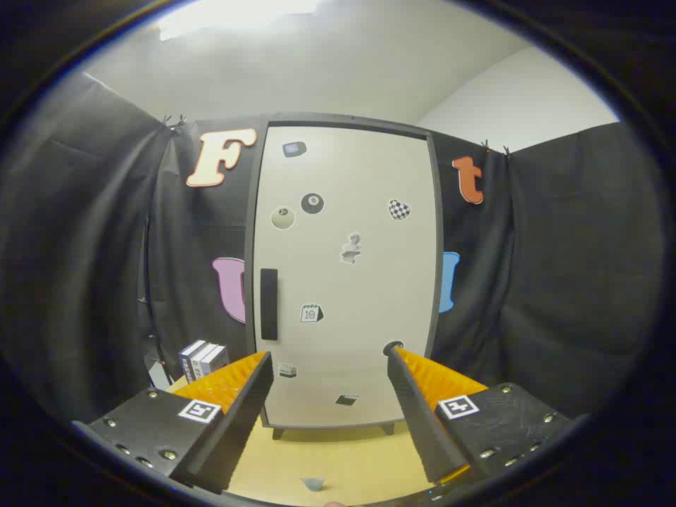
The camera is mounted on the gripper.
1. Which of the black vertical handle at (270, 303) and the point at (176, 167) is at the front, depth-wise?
The black vertical handle at (270, 303)
